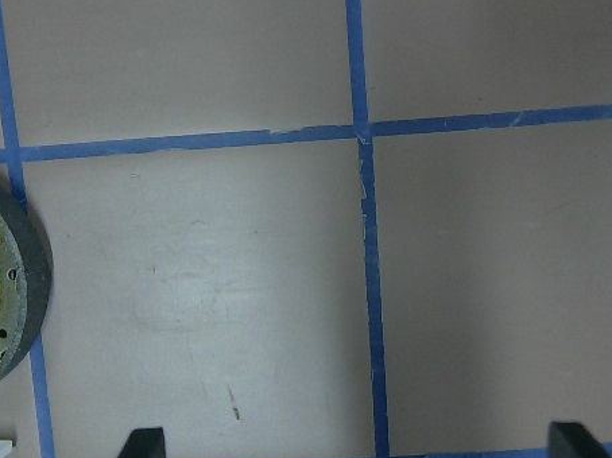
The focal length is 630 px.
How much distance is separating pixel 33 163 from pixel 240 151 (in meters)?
0.143

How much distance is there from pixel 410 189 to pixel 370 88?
7.4 centimetres

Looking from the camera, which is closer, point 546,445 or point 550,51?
point 550,51

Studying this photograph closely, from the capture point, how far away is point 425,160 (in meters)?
0.426

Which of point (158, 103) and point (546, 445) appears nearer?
point (158, 103)

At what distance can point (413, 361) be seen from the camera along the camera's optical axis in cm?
44.5

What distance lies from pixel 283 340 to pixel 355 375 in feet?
0.186

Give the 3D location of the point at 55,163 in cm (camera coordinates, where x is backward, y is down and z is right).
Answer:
(-42.8, -4.5, -17.2)

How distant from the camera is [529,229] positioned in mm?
431

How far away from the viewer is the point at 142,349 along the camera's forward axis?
0.445 m

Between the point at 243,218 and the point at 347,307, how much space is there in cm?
9.6

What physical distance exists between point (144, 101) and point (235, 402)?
220 millimetres

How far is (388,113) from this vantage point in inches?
16.59

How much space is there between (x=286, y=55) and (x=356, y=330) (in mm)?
196

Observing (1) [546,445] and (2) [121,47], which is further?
(1) [546,445]

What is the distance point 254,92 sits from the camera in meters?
0.420

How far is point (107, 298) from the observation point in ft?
1.445

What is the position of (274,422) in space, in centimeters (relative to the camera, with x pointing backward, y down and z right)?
(-45.2, 13.9, -2.3)

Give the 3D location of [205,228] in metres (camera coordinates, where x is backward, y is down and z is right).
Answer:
(-0.433, -0.001, -0.070)

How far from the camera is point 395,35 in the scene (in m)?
0.414

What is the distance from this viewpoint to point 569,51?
415 millimetres
